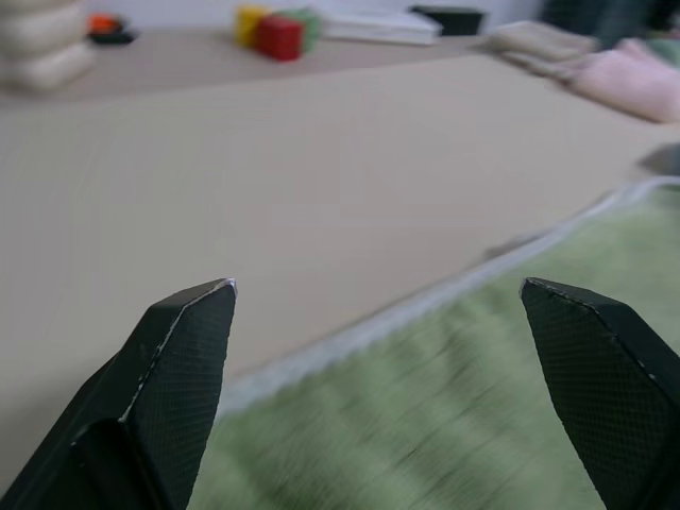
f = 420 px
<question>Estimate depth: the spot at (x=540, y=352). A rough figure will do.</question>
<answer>0.10 meters or so.</answer>
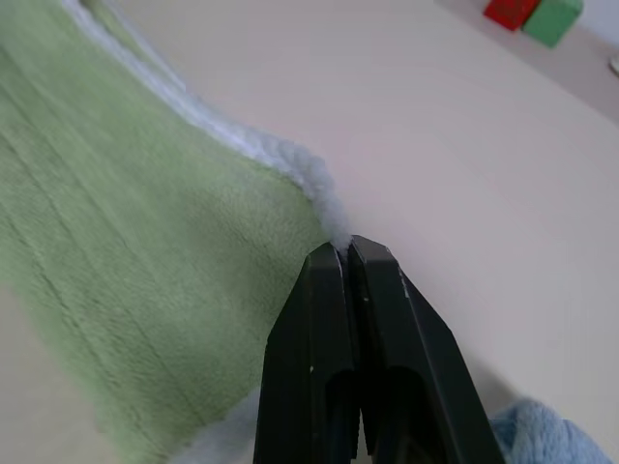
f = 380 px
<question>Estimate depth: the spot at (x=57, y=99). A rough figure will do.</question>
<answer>0.14 meters or so.</answer>
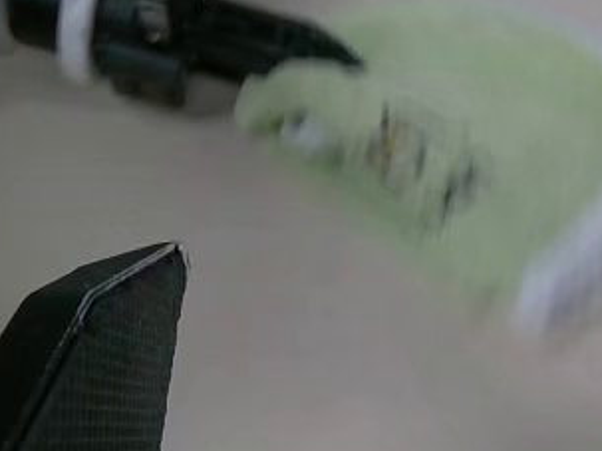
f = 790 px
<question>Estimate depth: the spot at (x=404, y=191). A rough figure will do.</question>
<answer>0.29 meters or so.</answer>
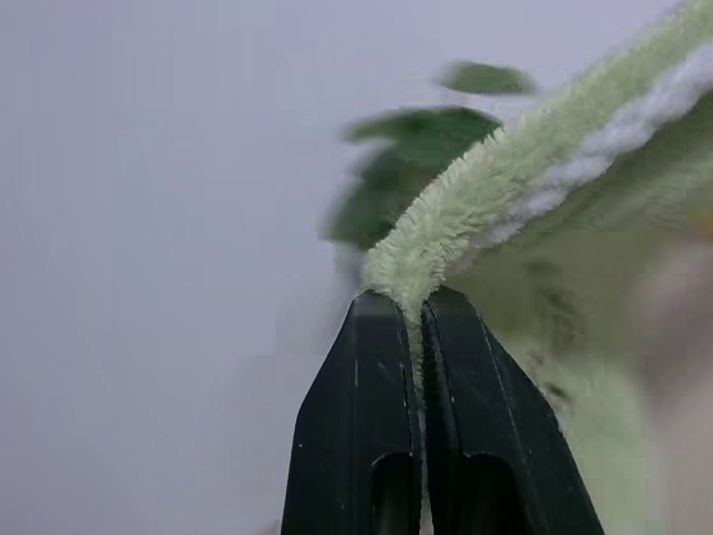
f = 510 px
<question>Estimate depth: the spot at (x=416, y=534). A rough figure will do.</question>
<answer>0.07 meters or so.</answer>
